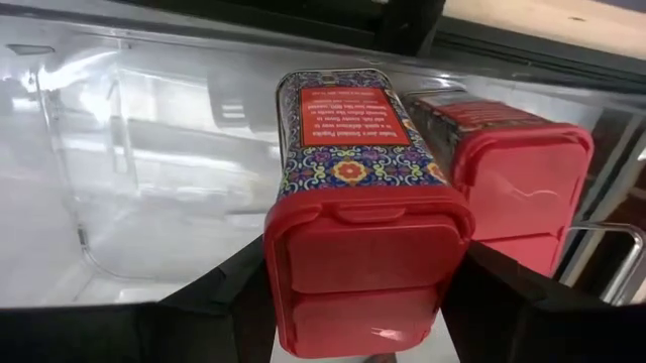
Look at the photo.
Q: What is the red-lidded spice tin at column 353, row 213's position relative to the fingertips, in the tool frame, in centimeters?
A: My fingers reach the red-lidded spice tin at column 353, row 213 once I move 0.5cm to the left, 2.7cm up and 3.6cm back.
